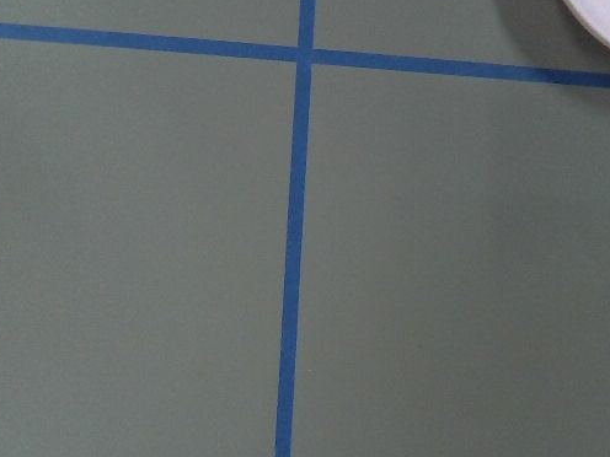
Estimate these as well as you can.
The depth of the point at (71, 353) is 35.4 centimeters.
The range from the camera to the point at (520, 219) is 37.1 centimeters.
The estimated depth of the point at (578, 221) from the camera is 37.2 centimeters.
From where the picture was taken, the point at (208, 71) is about 37.1 centimeters away.
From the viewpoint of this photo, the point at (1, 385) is 35.1 centimeters away.
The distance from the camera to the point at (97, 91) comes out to 36.7 centimeters.
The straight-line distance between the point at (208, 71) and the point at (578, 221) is 26.0 centimeters.
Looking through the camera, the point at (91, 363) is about 35.4 centimeters away.
